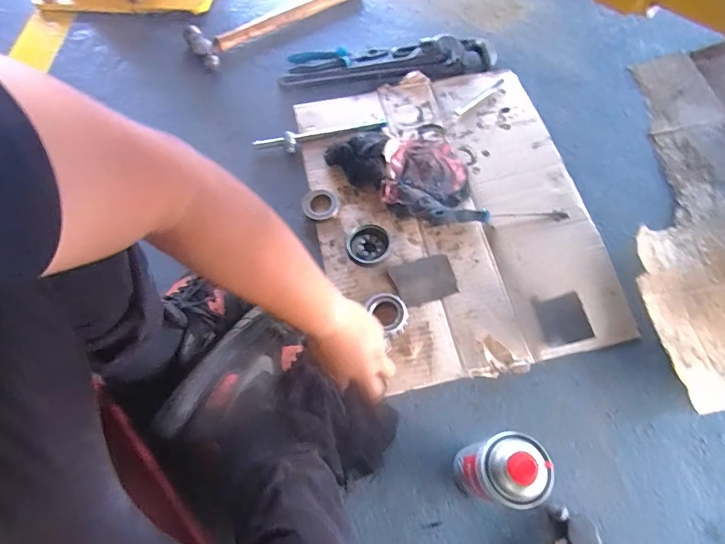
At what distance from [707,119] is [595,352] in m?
0.514

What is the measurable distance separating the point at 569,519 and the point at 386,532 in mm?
226

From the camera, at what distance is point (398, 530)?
56.7cm

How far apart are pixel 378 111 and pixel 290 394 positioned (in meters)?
0.548

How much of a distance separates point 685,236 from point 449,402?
0.471 m

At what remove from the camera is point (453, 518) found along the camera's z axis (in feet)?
1.867

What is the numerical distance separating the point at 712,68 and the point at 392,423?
2.997 ft

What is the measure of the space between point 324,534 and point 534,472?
22.0 cm

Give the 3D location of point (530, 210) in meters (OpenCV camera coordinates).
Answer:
(0.277, -0.102, 0.727)

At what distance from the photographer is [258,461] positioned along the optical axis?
19.69 inches

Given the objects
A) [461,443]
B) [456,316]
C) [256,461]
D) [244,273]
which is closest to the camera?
[244,273]

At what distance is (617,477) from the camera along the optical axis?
57.6 cm

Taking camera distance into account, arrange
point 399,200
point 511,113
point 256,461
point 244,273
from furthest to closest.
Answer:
point 511,113, point 399,200, point 256,461, point 244,273

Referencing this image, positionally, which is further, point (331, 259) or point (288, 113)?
point (288, 113)

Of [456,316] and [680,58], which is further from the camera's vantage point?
[680,58]

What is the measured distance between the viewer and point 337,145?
792 mm

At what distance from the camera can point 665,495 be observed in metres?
0.566

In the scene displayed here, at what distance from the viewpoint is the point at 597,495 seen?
56.2 cm

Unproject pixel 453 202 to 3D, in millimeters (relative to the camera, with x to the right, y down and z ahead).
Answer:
(155, -119, 751)

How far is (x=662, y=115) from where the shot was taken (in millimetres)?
819

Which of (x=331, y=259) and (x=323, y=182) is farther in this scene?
(x=323, y=182)

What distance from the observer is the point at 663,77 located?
2.814ft

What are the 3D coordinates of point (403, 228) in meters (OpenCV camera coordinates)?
(0.067, -0.072, 0.734)
